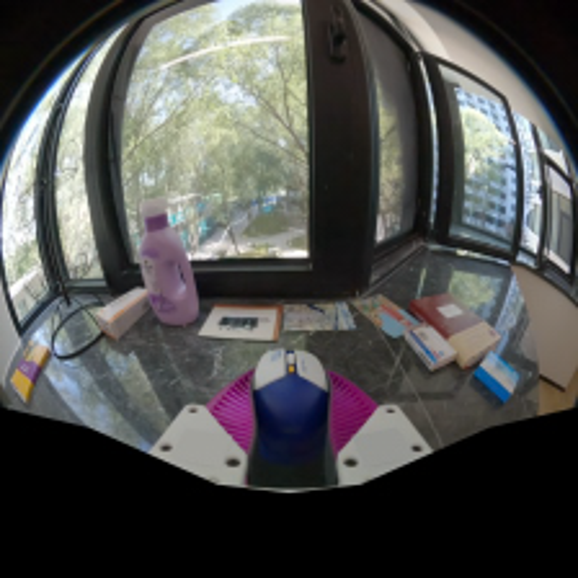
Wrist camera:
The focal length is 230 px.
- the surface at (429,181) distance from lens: 0.824 metres
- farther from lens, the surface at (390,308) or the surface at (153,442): the surface at (390,308)
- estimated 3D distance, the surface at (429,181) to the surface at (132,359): 1.258 metres
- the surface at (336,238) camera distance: 0.468 metres
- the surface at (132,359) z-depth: 0.347 metres
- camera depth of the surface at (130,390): 0.282 metres
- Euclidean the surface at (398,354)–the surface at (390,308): 0.160 metres
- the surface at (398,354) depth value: 0.366 metres
